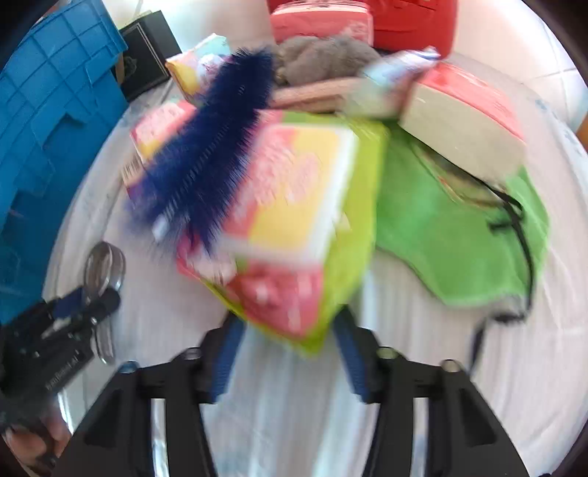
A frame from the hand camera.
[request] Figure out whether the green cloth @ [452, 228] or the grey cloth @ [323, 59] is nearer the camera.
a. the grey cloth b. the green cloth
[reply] b. the green cloth
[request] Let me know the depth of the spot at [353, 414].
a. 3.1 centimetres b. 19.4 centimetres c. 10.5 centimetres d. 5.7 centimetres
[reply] c. 10.5 centimetres
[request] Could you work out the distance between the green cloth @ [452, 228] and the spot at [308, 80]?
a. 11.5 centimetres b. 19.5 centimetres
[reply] b. 19.5 centimetres
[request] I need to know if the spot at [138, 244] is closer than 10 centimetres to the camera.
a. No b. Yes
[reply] a. No
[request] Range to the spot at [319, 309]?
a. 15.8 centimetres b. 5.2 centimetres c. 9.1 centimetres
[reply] c. 9.1 centimetres
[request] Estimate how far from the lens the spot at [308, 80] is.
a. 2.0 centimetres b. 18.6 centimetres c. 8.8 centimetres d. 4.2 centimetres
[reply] b. 18.6 centimetres
